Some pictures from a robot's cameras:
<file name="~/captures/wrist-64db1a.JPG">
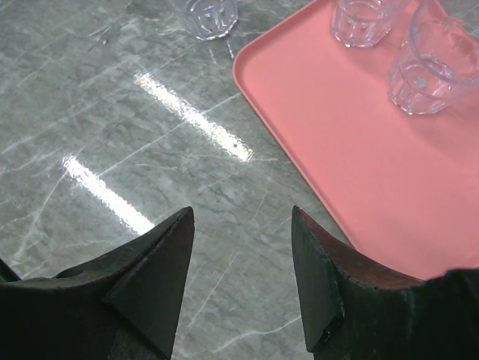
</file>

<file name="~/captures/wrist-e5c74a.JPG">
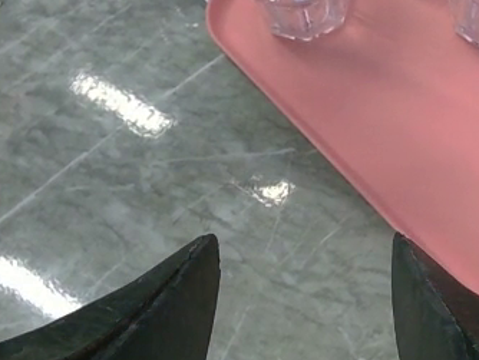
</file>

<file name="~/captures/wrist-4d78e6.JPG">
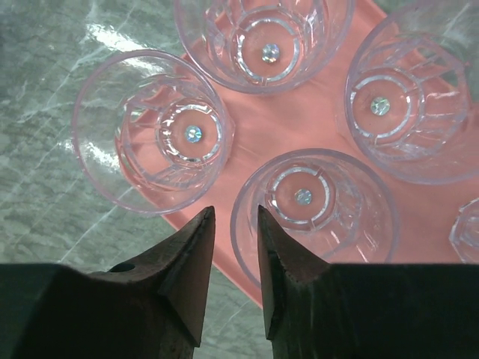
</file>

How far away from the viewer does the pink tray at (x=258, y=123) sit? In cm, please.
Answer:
23.0cm
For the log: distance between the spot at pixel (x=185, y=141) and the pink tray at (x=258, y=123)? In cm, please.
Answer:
6.1cm
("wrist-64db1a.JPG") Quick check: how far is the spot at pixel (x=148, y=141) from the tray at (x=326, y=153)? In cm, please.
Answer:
19.0cm
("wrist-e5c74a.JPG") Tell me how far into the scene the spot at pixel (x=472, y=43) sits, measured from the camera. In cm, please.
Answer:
34.9cm
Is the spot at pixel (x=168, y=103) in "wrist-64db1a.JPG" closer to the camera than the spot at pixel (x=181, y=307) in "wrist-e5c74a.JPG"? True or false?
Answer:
False
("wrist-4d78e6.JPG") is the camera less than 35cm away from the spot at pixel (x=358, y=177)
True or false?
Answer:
True
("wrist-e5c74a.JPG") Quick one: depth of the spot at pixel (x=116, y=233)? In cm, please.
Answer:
37.2cm
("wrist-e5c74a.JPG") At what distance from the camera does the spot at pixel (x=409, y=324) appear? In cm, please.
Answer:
10.9cm
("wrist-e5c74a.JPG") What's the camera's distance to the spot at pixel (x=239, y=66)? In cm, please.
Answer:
37.1cm
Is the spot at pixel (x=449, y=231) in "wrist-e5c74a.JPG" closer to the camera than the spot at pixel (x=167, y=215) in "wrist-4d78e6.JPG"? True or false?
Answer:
False
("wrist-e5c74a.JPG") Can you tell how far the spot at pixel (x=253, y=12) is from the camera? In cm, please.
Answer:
38.8cm
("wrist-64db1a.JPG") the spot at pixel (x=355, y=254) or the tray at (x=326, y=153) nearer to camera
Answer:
The spot at pixel (x=355, y=254)
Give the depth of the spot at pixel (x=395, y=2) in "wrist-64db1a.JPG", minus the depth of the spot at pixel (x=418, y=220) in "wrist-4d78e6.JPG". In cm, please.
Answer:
4.5cm
